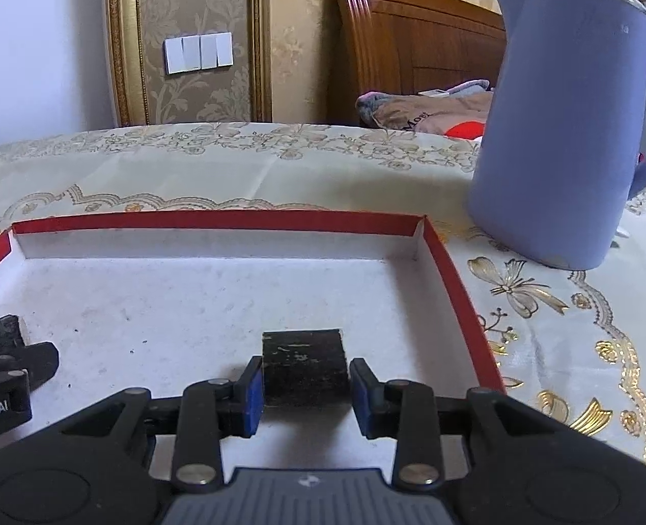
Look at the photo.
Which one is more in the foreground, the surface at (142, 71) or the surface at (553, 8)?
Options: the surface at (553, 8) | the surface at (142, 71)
the surface at (553, 8)
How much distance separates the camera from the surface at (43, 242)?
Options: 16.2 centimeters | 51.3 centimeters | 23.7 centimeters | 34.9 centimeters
23.7 centimeters
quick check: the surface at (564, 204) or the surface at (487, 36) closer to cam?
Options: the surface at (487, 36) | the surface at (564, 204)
the surface at (564, 204)
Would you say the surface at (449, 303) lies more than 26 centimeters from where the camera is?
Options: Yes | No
No
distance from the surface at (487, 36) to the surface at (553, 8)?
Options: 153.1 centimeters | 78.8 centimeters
153.1 centimeters
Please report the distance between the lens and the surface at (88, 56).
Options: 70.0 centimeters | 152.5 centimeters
70.0 centimeters
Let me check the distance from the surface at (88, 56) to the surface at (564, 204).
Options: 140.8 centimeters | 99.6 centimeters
99.6 centimeters
